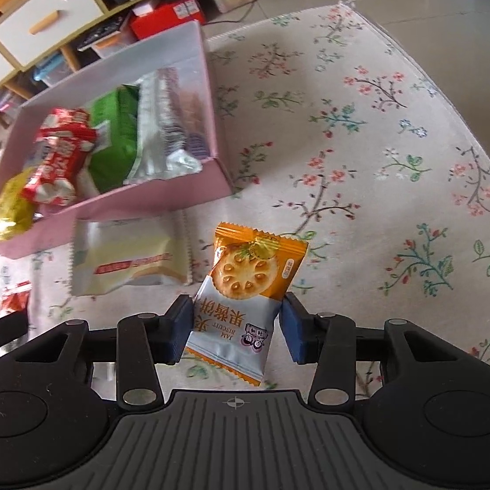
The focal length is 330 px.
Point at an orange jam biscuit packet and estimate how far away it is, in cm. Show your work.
Location: (239, 296)
Opposite edges: (217, 365), (264, 232)
Size in the image = sqrt((264 - 217)^2 + (365 - 232)^2) = 141 px
Actual size: about 6.1 cm
Distance = focal length * actual size / size in the image = 330 * 6.1 / 141 = 14.3 cm
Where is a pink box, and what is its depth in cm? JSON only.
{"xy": [178, 47], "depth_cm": 31.3}
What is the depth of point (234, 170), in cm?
24.8
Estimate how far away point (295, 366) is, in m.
0.176
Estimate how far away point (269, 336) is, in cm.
13.0
